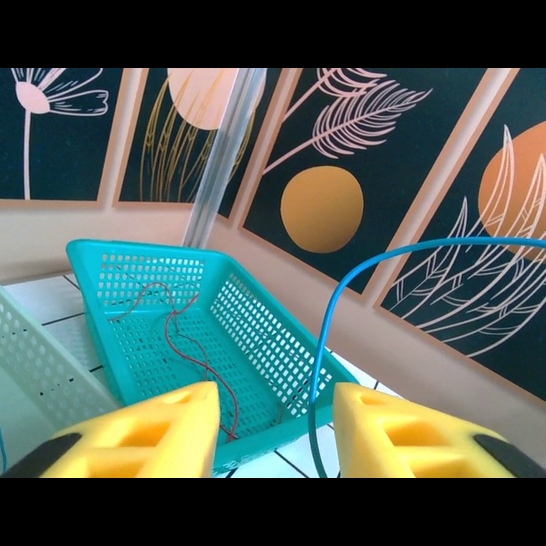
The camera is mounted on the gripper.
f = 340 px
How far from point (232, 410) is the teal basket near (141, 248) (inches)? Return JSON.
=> {"estimate_in": 10.4}
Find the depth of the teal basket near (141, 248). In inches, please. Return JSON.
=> {"estimate_in": 19.5}
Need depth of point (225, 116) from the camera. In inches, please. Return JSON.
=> {"estimate_in": 28.3}
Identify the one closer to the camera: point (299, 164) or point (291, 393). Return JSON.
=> {"estimate": "point (291, 393)"}
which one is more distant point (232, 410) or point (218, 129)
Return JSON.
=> {"estimate": "point (218, 129)"}
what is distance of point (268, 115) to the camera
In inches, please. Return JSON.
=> {"estimate_in": 27.9}
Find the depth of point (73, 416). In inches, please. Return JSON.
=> {"estimate_in": 12.0}
